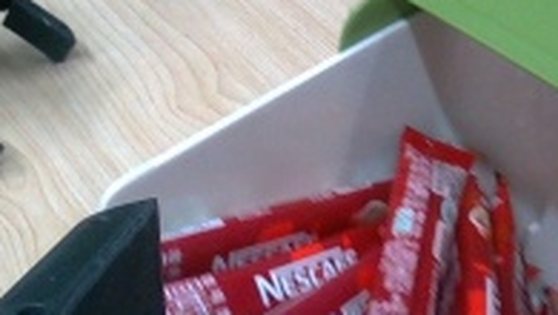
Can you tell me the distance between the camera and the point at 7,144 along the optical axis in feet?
1.153

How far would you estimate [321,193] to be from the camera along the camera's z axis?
0.207 metres

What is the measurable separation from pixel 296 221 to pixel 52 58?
0.264 meters

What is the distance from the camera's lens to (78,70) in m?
0.395

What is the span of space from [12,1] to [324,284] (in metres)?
0.301

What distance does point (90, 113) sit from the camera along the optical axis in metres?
0.364

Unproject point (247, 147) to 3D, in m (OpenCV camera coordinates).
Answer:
(-0.009, -0.003, 0.181)

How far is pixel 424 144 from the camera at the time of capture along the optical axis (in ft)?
0.702

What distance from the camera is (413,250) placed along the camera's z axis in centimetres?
17.0

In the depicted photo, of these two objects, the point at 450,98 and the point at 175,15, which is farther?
the point at 175,15

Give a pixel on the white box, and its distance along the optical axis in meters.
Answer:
(281, 141), 0.188 meters

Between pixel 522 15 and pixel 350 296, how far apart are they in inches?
3.61

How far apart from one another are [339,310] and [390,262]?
0.020m

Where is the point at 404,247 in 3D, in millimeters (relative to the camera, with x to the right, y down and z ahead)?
(35, 25, 171)

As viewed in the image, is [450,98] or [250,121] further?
[450,98]

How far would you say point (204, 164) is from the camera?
0.175 metres

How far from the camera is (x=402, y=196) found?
19.0 cm
